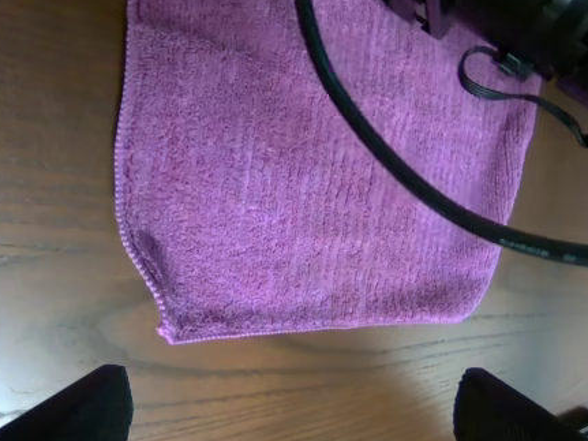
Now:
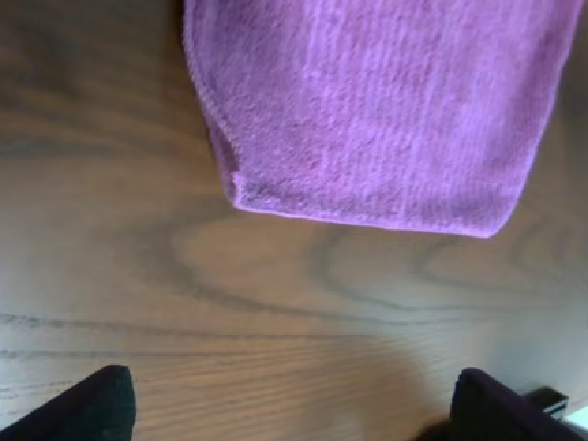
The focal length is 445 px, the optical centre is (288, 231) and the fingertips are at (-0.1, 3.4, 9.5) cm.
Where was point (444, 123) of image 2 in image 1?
[399, 221]
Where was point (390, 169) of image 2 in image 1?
[343, 274]
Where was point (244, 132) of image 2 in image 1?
[186, 269]
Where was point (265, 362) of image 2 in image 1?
[222, 423]
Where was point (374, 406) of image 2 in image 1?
out of view
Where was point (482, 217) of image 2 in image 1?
[450, 304]
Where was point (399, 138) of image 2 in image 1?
[348, 245]
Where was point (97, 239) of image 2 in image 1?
[26, 336]
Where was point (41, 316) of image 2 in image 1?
out of view
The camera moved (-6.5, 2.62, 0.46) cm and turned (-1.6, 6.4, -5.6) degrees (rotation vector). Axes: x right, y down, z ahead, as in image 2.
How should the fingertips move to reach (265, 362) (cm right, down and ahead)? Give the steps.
Match in image 1: (222, 423)
Lens distortion: small
With the camera's turn undone = (222, 423) rotated by (1.6, -6.4, 5.6) degrees = (153, 403)
Parallax in x = 153 - 265 = -112 px
Pixels from centre = 153 - 288 = -135 px
Depth = (focal length * move right - pixels from centre * move ahead) / parallax = (445 * (-6.5) - (-135) * 0.46) / (-112) = (-2892.5 - (-62.1)) / (-112) = -2830.4 / (-112) = 25.3 cm
Right of the camera = (x - centre x) * depth / focal length = (265 - 288) * 25.3 / 445 = -1.3 cm
Down from the camera = (y - centre y) * depth / focal length = (362 - 231) * 25.3 / 445 = 7.4 cm
Offset = (right, down, depth) - fingertips = (-1.3, 7.4, 25.3) - (-0.1, 3.4, 9.5) = (-1.2, 4.0, 15.8) cm
Would closing now pinch that exact spot? no
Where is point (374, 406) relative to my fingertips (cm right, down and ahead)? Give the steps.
Match in image 1: out of view, so can't triangulate
Depth ≈ 32.5 cm
Right of the camera = (x - centre x) * depth / focal length = (374 - 288) * 32.5 / 445 = 6.3 cm
Down from the camera = (y - centre y) * depth / focal length = (406 - 231) * 32.5 / 445 = 12.8 cm
Offset = (right, down, depth) - fingertips = (6.3, 12.8, 32.5) - (-0.1, 3.4, 9.5) = (6.4, 9.4, 23.0) cm
Would closing now pinch that exact spot? no
